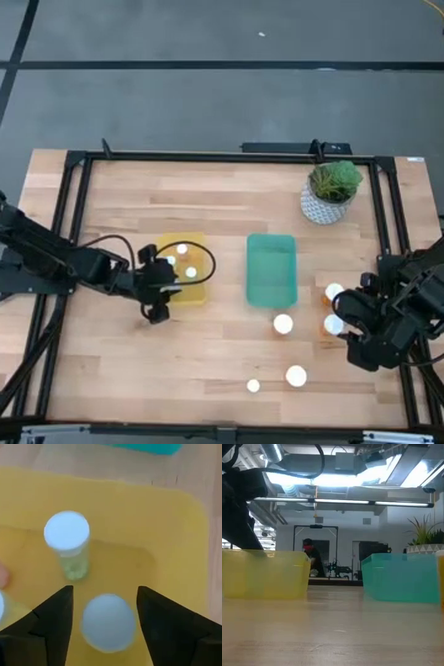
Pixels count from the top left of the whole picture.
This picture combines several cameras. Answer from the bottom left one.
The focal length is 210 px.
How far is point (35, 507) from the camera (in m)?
0.166
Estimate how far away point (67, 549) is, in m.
0.119
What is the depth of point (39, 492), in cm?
14.9
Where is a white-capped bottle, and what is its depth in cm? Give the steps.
Pixel: (107, 622)
Opposite edges: (108, 594), (108, 652)
Size in pixels = 652 - 594 = 58 px
True size ≈ 2.5 cm
Depth = focal length * true size / size in pixels = 210 * 2.5 / 58 = 9.1 cm
